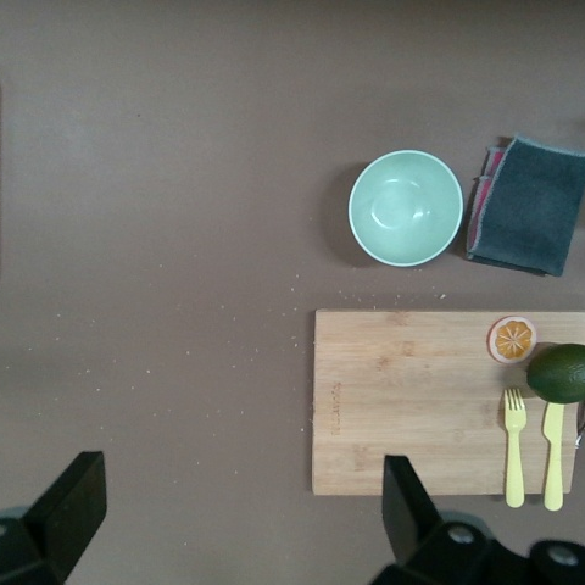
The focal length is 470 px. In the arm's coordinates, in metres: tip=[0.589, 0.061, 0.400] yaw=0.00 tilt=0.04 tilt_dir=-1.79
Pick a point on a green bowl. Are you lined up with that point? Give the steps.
Green bowl: at (405, 200)
Where the gripper would land: (270, 293)
Error right in the picture ≈ 0.152 m
Error up in the picture ≈ 0.107 m
Picture right, in the arm's axes = (cos(yaw), sin(yaw)) = (cos(0.00), sin(0.00)) = (1.000, 0.000)
Picture up, in the arm's axes = (-sin(yaw), cos(yaw)) = (0.000, 1.000)
Move = error right * picture right + error up * picture up = 0.152 * (1.000, 0.000) + 0.107 * (0.000, 1.000) = (0.152, 0.107) m
Goal = tip + move = (0.589, 0.061) + (0.152, 0.107) = (0.741, 0.168) m
Distance to move = sqrt(0.152^2 + 0.107^2) = 0.186 m
Lined up (within 0.02 m)? 0.186 >= 0.02, so no
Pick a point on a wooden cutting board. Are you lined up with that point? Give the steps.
Wooden cutting board: at (411, 384)
Where the gripper would land: (270, 293)
Error right in the picture ≈ 0.168 m
Error up in the picture ≈ -0.109 m
Picture right, in the arm's axes = (cos(yaw), sin(yaw)) = (cos(0.00), sin(0.00)) = (1.000, 0.000)
Picture up, in the arm's axes = (-sin(yaw), cos(yaw)) = (0.000, 1.000)
Move = error right * picture right + error up * picture up = 0.168 * (1.000, 0.000) + (-0.109) * (0.000, 1.000) = (0.168, -0.109) m
Goal = tip + move = (0.589, 0.061) + (0.168, -0.109) = (0.757, -0.048) m
Distance to move = sqrt(0.168^2 + (-0.109)^2) = 0.200 m
Lined up (within 0.02 m)? 0.200 >= 0.02, so no
